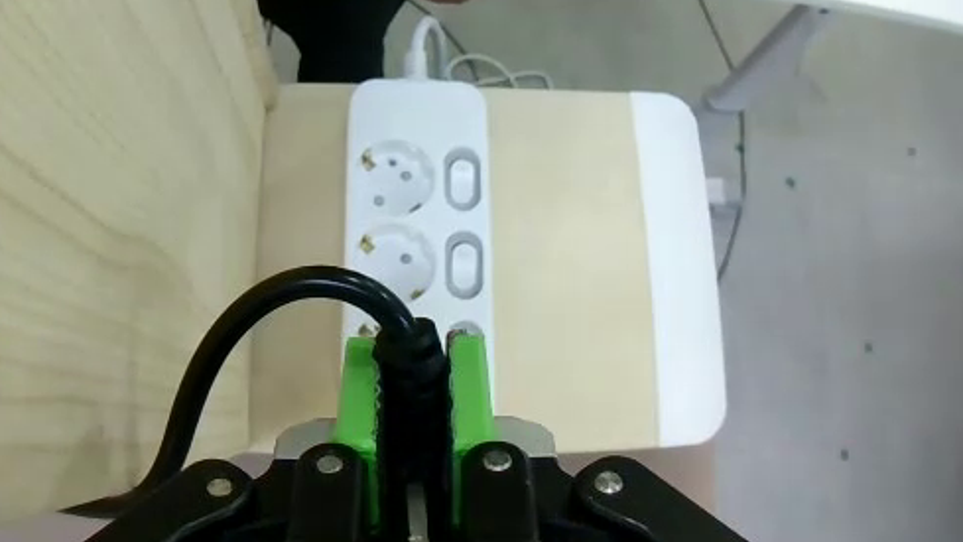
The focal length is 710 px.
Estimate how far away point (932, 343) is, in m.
1.353
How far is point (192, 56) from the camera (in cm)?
22.9
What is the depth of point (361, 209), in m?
0.337
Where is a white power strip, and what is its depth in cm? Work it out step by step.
Pixel: (420, 170)
Endpoints: (344, 234), (488, 231)
Size in pixels = √((488 − 344)² + (234 − 231)²) = 144 px
Actual size ≈ 6.8 cm
Distance = focal length × actual size / size in pixels = 710 × 6.8 / 144 = 33.5 cm
